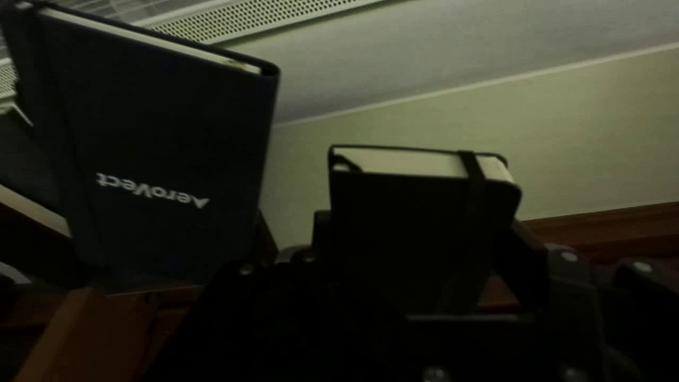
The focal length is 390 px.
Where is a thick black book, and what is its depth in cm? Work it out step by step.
Location: (149, 101)
Edges: (34, 127), (263, 166)
Size in pixels = sqrt((263 - 34)^2 + (166 - 127)^2) = 232 px
Physical size ≈ 14.0 cm
Distance from the camera = focal length * physical size / size in pixels = 390 * 14.0 / 232 = 23.5 cm
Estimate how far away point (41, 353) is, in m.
0.31
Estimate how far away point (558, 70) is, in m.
0.24
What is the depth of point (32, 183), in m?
0.32
